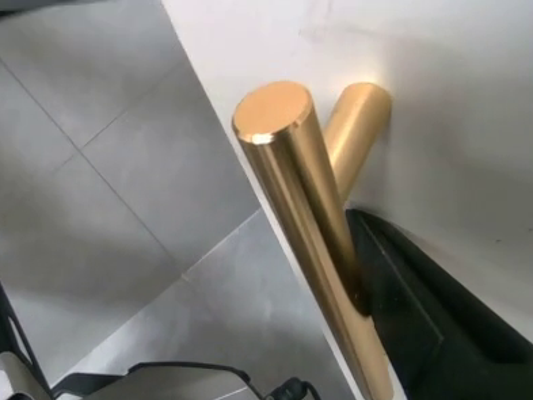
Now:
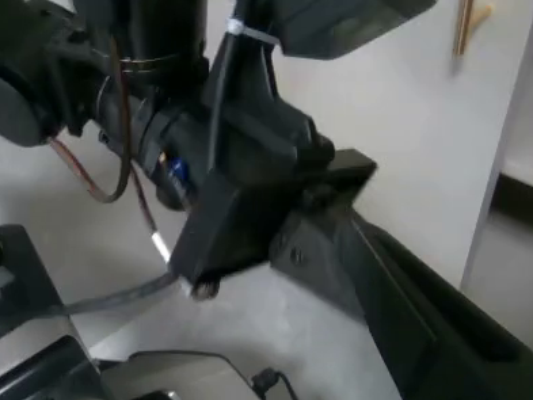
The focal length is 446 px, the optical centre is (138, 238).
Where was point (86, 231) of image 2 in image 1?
[71, 226]
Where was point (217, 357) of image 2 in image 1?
[228, 371]
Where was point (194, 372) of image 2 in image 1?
[202, 390]
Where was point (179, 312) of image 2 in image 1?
[191, 308]
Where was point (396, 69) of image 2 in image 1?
out of view
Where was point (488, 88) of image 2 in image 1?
out of view
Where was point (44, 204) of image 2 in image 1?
[16, 201]
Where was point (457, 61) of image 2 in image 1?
out of view
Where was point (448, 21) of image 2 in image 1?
out of view
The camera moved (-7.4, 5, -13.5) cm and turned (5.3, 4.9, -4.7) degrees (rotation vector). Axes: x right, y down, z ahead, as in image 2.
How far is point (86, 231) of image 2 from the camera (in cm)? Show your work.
Same point in image 1: (71, 226)
Lens distortion: small
With the camera's turn undone = (71, 226) rotated by (-5.3, -4.9, 4.7) degrees = (31, 260)
Parallax in x = 31 - 86 = -55 px
Pixels from centre = 31 - 138 = -107 px
Depth = (focal length · move right - pixels from centre · move ahead) / parallax = (446 · (-7.4) - (-107) · (-13.5)) / (-55) = (-3300.4 - 1444.5) / (-55) = -4744.9 / (-55) = 86.3 cm
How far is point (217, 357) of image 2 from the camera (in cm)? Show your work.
Same point in image 1: (228, 371)
Lens distortion: small
With the camera's turn undone = (228, 371) rotated by (-5.3, -4.9, 4.7) degrees = (178, 421)
Parallax in y = 421 - 357 = 64 px
Pixels from centre = 421 - 238 = 183 px
Depth = (focal length · move down - pixels from centre · move ahead) / parallax = (446 · 5 - 183 · (-13.5)) / 64 = (2230 - (-2470.5)) / 64 = 4700.5 / 64 = 73.4 cm
